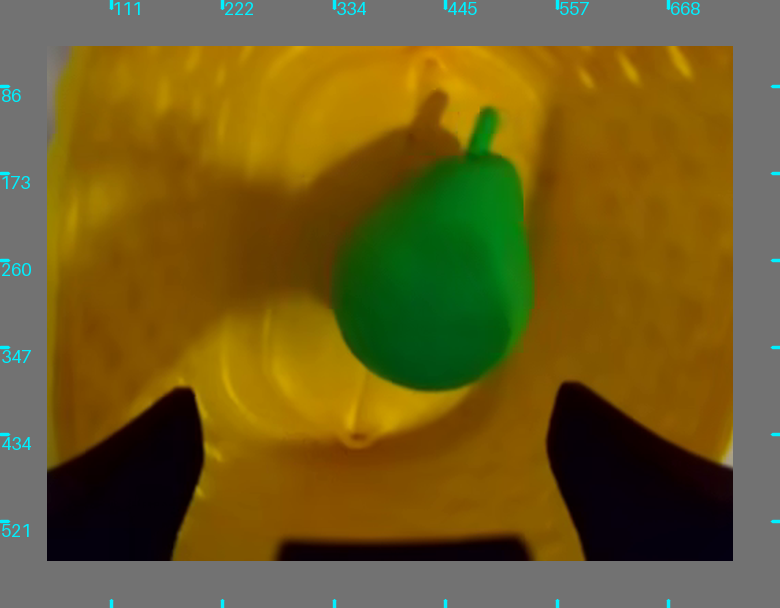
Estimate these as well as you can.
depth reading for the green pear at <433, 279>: 16.2 centimeters.
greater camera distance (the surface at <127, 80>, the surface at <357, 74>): The surface at <357, 74>.
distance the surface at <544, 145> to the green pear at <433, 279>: 8.5 centimeters.
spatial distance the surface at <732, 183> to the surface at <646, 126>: 3.9 centimeters.
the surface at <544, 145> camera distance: 20.2 centimeters.
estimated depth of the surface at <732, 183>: 14.0 centimeters.
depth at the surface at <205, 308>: 18.6 centimeters.
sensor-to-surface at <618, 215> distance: 18.2 centimeters.
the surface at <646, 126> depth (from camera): 16.5 centimeters.
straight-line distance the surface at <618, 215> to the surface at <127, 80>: 16.7 centimeters.
